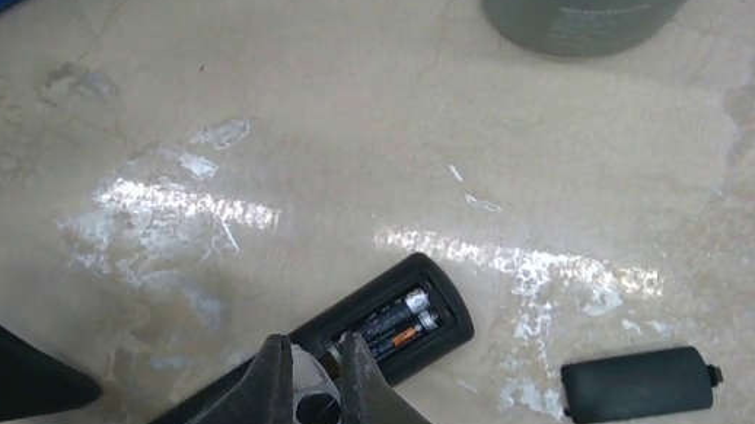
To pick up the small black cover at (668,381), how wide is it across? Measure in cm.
approximately 2.6 cm
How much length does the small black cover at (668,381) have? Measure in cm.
approximately 6.2 cm
